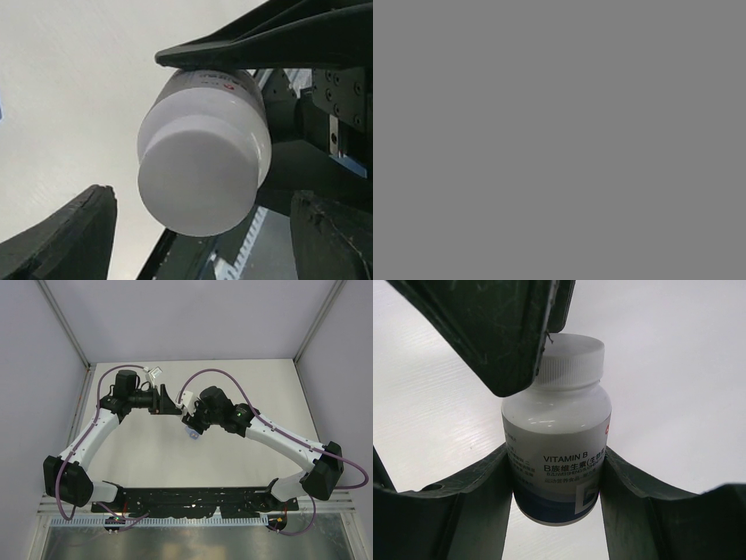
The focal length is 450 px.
What distance lies between the cap at (199, 170) and the tips of the gripper? (in centimetres) 1.1
